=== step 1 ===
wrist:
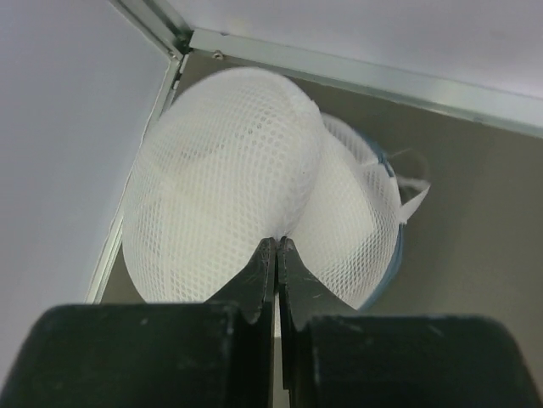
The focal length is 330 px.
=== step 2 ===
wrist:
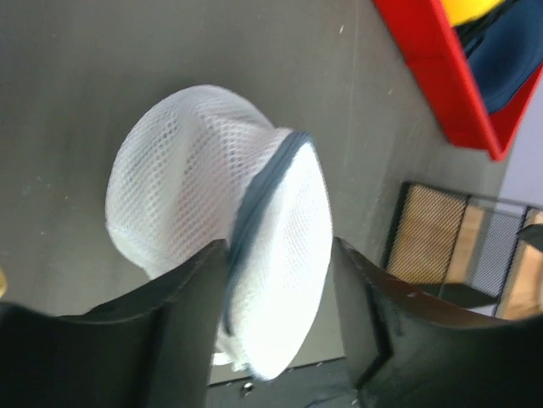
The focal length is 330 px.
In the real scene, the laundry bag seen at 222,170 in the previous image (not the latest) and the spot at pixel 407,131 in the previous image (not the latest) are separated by eighteen centimetres, point to point.
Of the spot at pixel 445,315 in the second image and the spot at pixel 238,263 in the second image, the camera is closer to the spot at pixel 445,315 in the second image.
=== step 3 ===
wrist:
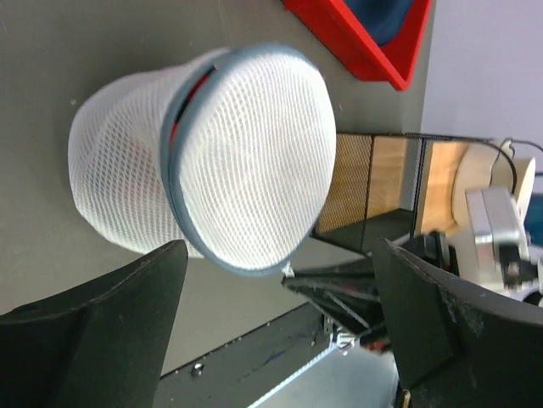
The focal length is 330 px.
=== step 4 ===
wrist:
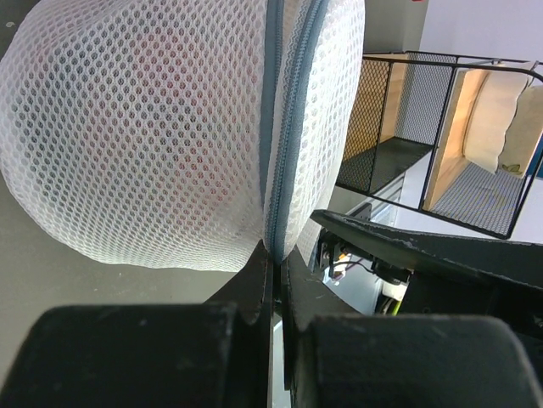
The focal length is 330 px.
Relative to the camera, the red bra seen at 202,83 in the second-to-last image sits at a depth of nineteen centimetres.
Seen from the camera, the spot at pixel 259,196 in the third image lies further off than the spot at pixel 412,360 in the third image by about thirteen centimetres.
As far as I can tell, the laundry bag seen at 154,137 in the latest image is fourteen centimetres from the camera.
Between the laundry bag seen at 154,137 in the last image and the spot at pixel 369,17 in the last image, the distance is forty-five centimetres.
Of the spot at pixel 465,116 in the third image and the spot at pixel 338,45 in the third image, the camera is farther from the spot at pixel 465,116 in the third image.
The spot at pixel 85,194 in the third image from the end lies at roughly twenty-four centimetres from the camera.
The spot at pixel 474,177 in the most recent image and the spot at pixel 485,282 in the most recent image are thirty-eight centimetres apart.
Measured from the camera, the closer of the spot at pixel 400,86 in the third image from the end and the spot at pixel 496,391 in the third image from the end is the spot at pixel 496,391 in the third image from the end.
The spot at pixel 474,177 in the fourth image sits forty-seven centimetres from the camera.
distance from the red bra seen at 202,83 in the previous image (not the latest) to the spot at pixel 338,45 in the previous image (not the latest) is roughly thirty-two centimetres
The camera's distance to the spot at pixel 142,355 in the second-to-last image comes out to ten centimetres.
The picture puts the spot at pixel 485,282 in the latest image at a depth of fourteen centimetres.
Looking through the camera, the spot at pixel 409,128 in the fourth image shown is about sixty-five centimetres away.
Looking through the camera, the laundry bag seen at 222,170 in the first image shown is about seventeen centimetres away.
